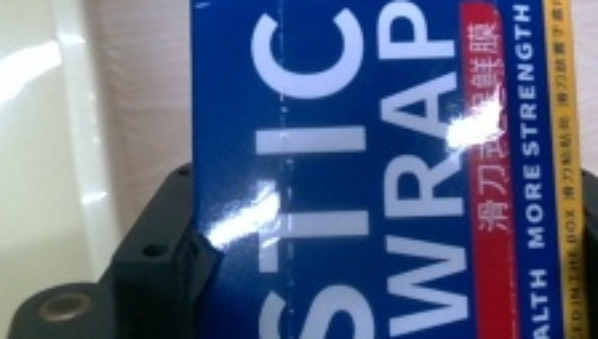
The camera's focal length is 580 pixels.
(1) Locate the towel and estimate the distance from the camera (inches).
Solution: This photo doesn't show any towel.
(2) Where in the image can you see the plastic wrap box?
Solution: 380,110
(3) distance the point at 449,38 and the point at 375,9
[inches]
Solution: I'd say 0.5 inches.
